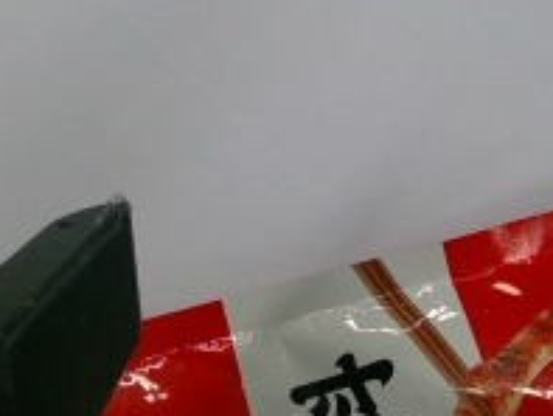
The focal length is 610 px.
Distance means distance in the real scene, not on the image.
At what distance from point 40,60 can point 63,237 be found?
137mm

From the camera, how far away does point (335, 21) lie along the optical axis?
197 mm

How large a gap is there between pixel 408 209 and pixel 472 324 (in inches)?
1.63

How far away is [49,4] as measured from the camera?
8.29 inches

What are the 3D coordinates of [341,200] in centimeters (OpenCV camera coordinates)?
(1.9, -0.2, 17.5)

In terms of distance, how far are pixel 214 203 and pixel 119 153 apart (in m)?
0.035

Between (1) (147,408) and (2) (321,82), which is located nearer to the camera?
(1) (147,408)

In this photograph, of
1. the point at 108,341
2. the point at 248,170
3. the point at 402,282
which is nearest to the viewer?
the point at 108,341

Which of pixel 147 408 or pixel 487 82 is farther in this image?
pixel 487 82

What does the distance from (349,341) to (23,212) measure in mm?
103

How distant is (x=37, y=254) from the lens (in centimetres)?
8.1

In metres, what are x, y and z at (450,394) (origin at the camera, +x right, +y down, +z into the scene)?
(0.040, 0.043, 0.139)

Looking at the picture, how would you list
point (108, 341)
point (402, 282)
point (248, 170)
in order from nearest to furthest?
1. point (108, 341)
2. point (402, 282)
3. point (248, 170)

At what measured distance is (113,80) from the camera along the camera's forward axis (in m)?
0.198

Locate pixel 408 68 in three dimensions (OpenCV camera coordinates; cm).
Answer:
(4.2, -4.4, 18.8)

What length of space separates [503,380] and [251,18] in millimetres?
135

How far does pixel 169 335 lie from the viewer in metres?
0.157

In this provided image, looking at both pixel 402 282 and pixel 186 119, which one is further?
pixel 186 119

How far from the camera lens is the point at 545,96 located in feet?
0.589

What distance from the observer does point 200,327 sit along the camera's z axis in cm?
15.7

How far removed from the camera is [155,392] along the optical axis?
0.506 feet

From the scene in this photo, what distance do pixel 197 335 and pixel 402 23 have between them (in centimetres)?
11.6

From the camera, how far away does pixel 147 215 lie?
0.180 m
